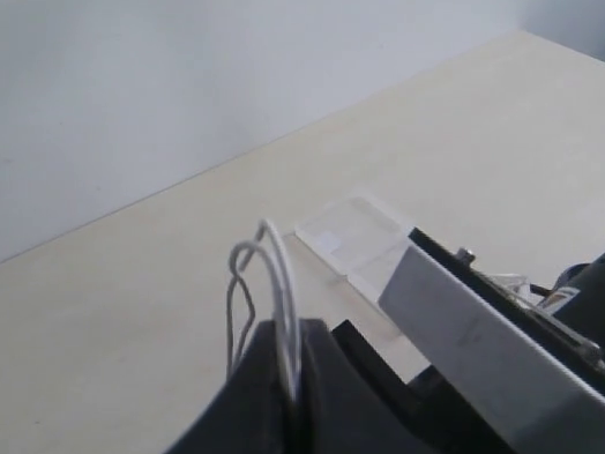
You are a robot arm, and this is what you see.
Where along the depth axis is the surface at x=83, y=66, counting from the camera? 58.3 cm
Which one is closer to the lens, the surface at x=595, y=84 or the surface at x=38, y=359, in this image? the surface at x=38, y=359
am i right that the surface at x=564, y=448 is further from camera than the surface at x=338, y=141 nope
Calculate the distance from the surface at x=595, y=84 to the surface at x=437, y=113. 25.4 cm
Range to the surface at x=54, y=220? 67.2 cm
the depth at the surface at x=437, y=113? 84.9 cm
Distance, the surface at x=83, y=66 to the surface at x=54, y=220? 19.4 cm
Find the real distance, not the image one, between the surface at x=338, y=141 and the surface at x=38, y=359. 47.2 cm
